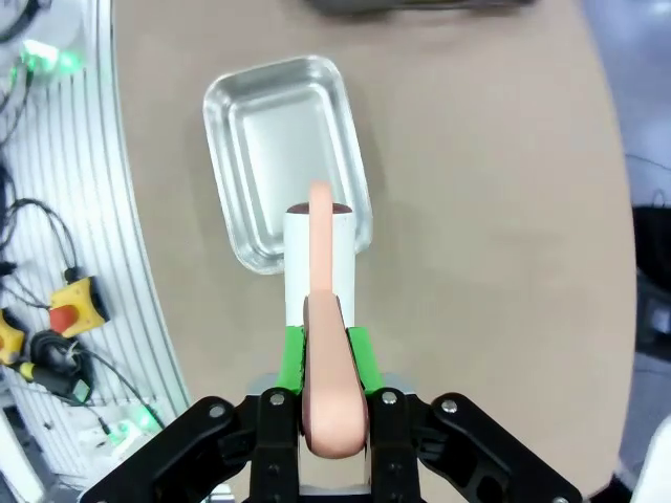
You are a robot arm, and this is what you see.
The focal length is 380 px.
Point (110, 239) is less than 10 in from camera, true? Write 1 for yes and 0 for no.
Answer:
0
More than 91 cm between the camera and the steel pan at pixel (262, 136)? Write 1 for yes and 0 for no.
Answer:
0
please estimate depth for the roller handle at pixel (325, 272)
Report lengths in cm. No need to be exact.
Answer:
18
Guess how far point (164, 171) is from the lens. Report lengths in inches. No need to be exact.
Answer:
15
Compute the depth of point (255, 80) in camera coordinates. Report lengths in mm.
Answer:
328
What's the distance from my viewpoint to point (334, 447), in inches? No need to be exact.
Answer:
4
